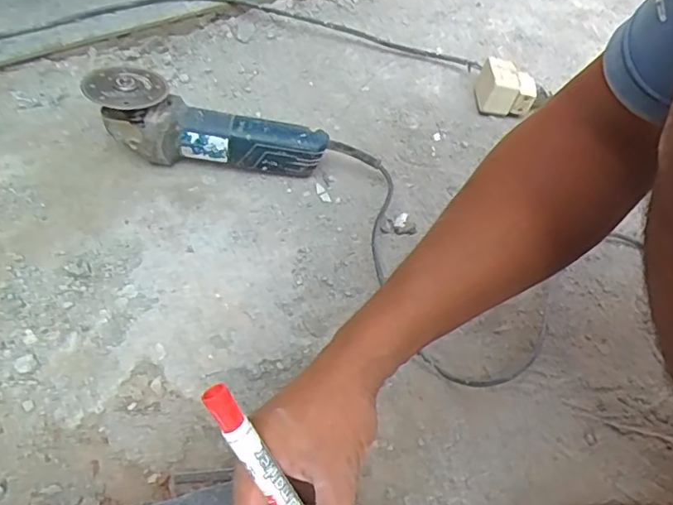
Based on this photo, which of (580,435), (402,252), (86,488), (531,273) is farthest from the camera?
(402,252)

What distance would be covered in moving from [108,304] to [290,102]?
41.7 centimetres

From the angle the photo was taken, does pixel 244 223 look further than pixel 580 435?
Yes

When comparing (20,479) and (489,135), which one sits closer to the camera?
(20,479)

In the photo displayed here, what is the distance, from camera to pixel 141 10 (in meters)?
0.94

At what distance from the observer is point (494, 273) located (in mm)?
360

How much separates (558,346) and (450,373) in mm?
128

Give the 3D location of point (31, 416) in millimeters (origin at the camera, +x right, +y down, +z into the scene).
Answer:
(-273, 147, 503)

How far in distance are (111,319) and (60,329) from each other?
0.05 m

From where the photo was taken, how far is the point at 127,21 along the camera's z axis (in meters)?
0.93

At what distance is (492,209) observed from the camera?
352 millimetres

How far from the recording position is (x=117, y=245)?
64.0 centimetres

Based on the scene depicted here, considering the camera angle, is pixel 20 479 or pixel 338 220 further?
pixel 338 220

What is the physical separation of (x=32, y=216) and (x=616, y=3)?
109.0cm

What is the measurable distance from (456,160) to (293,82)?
28.2cm

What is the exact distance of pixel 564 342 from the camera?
0.59m

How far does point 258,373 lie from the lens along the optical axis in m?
0.55

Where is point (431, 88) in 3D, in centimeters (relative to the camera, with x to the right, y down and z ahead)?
(14.5, -25.0, 85.6)

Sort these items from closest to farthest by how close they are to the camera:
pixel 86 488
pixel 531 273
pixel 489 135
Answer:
pixel 531 273
pixel 86 488
pixel 489 135

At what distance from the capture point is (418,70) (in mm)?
879

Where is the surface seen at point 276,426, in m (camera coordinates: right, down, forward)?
(-0.036, 0.103, 0.332)

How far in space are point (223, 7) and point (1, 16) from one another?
39.8 cm

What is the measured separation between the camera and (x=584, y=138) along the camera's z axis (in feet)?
1.13
